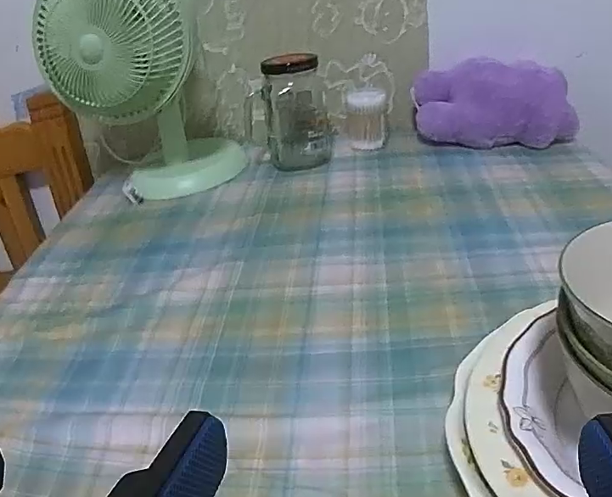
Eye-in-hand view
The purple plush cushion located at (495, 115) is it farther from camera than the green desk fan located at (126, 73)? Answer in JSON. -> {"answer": true}
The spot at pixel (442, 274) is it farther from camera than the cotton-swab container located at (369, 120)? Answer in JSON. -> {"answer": false}
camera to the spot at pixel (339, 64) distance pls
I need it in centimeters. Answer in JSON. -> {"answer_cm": 71.7}
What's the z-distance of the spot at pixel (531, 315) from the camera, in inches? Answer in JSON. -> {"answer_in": 12.0}
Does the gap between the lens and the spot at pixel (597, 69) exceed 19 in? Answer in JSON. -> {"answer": true}
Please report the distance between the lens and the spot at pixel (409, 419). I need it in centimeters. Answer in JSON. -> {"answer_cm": 29.9}
